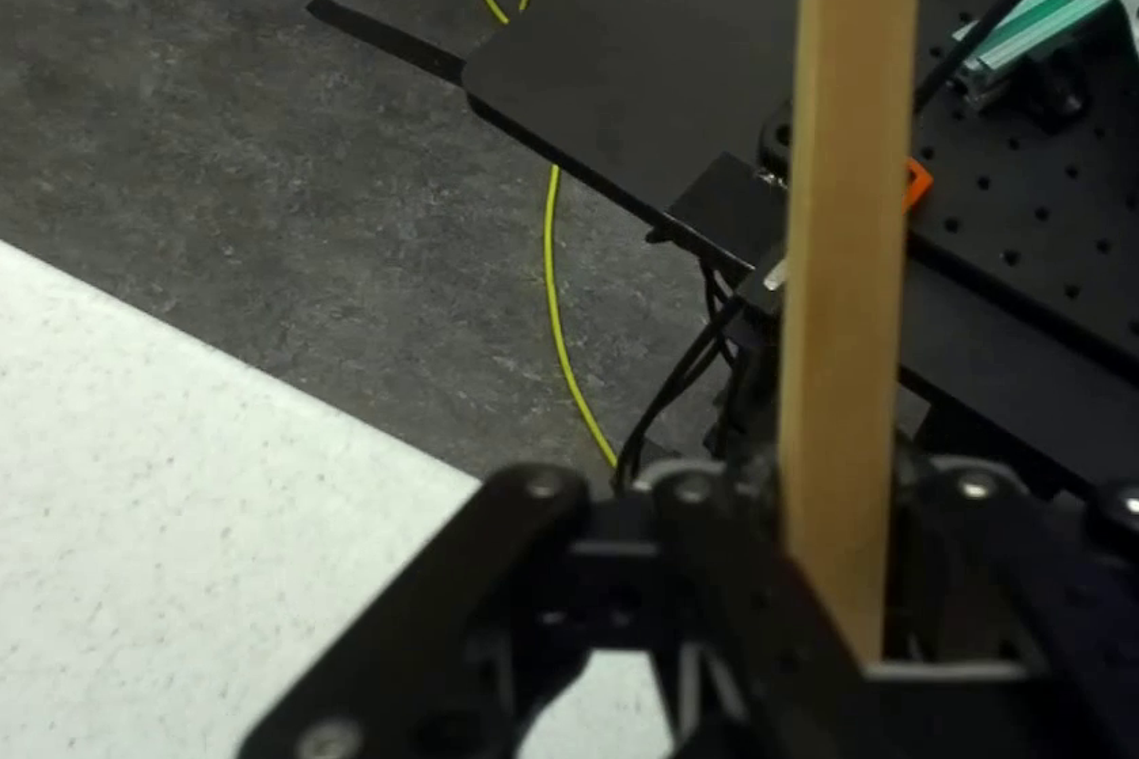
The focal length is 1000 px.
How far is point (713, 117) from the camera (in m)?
0.437
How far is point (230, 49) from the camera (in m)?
1.523
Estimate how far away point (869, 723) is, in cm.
7.9
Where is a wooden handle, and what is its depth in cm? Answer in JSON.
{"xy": [857, 336], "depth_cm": 13.5}
